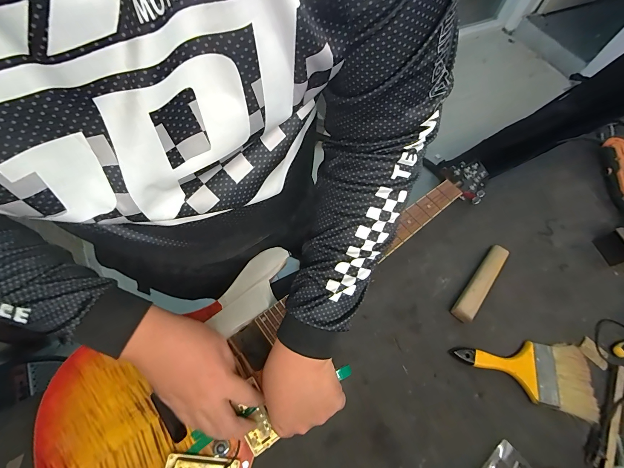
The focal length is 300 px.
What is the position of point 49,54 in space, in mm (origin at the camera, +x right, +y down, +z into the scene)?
(-125, -85, 144)

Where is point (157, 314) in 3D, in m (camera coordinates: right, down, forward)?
(-0.178, 0.092, 0.347)

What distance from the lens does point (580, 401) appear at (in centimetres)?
49.1

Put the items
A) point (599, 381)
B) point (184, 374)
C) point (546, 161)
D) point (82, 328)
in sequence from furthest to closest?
point (546, 161) > point (599, 381) > point (184, 374) > point (82, 328)

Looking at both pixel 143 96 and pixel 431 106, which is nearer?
pixel 143 96

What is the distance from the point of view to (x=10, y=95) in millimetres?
154

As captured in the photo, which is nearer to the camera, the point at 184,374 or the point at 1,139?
the point at 1,139

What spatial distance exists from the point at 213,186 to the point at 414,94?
7.25 inches

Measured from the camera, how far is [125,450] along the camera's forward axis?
15.82 inches

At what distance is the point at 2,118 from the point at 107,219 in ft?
0.273

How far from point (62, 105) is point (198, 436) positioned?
0.427m

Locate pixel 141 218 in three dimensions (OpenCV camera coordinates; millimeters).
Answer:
(-133, -12, 235)

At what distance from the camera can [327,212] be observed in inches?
12.18

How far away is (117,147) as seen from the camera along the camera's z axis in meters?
0.189

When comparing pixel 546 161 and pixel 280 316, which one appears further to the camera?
pixel 546 161

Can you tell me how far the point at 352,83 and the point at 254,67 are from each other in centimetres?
9.5

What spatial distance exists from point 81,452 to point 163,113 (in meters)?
0.478

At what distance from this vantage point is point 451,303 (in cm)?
57.3

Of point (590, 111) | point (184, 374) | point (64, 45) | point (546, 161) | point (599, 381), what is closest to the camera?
point (64, 45)

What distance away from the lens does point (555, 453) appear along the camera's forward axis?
1.563 feet

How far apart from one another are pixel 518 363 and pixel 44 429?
2.378 ft

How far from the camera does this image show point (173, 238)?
324 millimetres

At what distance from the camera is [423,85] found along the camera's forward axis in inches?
9.71
